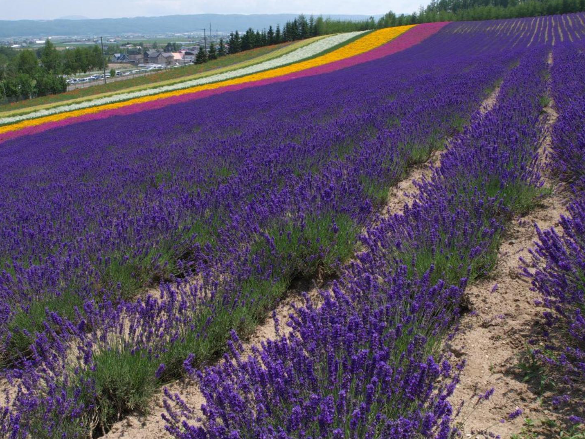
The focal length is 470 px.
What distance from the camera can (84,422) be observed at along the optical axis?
7.73 feet

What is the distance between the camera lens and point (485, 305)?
3.00m

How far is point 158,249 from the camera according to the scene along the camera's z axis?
13.2ft

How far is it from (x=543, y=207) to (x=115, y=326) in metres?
3.77

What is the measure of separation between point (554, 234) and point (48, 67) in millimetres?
84557

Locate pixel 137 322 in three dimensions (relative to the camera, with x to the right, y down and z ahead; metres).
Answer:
(-0.90, 0.59, 2.70)

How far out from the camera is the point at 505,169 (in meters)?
4.07

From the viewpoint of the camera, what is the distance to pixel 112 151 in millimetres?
9531

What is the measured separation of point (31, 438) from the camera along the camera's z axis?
7.00 feet

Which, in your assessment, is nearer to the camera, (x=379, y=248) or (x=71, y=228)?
(x=379, y=248)

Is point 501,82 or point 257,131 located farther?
point 501,82

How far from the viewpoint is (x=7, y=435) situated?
2.17 meters

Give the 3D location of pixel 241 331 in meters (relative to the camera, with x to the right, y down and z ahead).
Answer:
(-0.33, 0.73, 3.07)

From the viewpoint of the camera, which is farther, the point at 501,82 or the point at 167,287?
the point at 501,82

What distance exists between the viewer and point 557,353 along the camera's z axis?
2.39 metres

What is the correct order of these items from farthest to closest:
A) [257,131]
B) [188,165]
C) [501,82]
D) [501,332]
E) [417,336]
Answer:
[501,82] > [257,131] > [188,165] > [501,332] > [417,336]

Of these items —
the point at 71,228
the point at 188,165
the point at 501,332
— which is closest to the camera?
the point at 501,332

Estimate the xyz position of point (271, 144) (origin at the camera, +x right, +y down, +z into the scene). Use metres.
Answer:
(-0.32, -1.11, 7.00)

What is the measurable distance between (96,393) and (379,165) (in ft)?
11.6

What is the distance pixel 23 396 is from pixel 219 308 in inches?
46.2

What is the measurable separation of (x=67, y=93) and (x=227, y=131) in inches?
1219

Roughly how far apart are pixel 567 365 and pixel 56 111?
89.8 ft

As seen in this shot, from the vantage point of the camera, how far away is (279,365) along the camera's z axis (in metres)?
1.80
